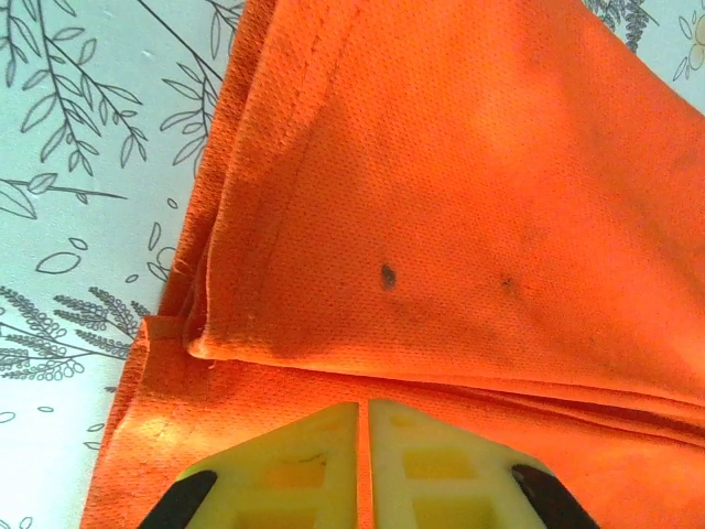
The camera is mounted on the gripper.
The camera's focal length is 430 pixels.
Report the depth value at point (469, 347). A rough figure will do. 14 centimeters
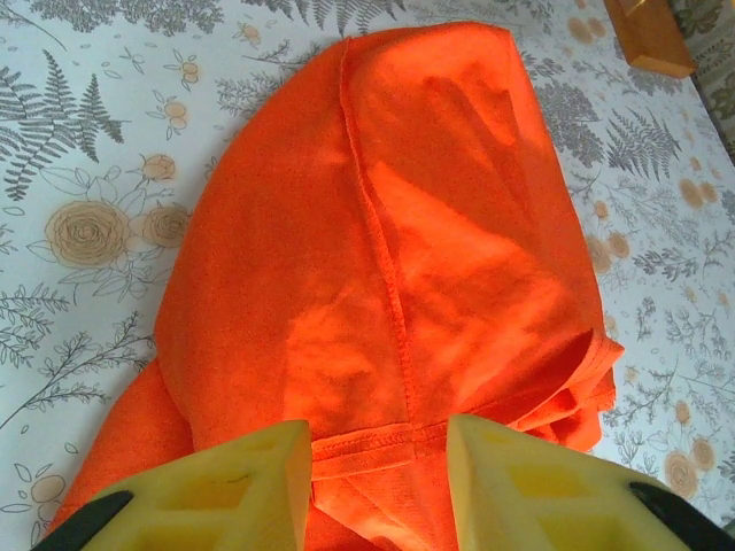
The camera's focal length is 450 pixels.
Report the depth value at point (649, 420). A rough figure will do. 38 centimeters
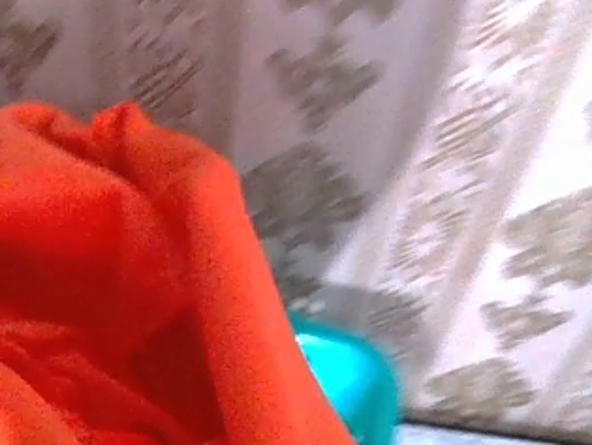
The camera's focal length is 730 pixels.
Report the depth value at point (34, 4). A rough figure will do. 31 centimeters
